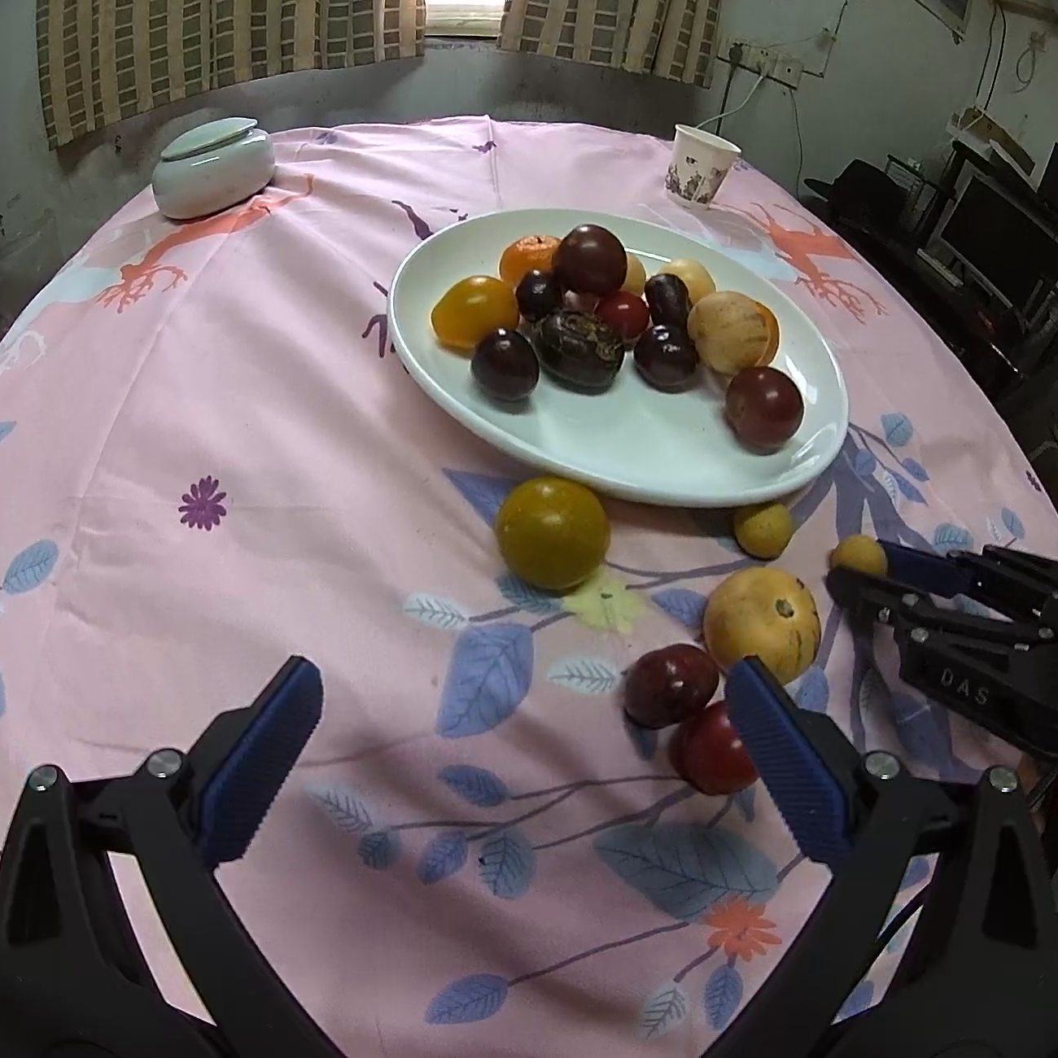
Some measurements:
[request] More than 1.1 inches wide: is that true of the wrinkled dark brown fruit at (578,347)?
[reply] yes
[request] what is distance between the smaller yellow fruit at (763,526) and the white plate at (636,442)
In inches, please. Round it.
[reply] roughly 3 inches
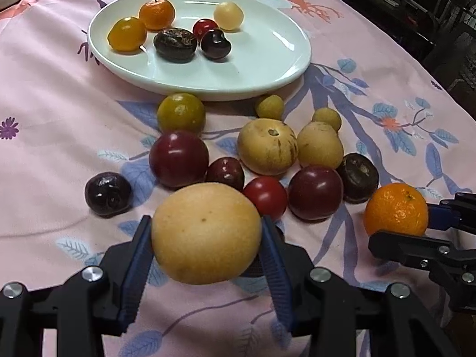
[request] More than 0.98 inches wide: is that true of the pale round fruit at (206,227)?
[reply] yes
[request] what is distance between the dark cherry at (108,192) and the orange at (397,207)
In inches, please. Round it.
[reply] roughly 7 inches
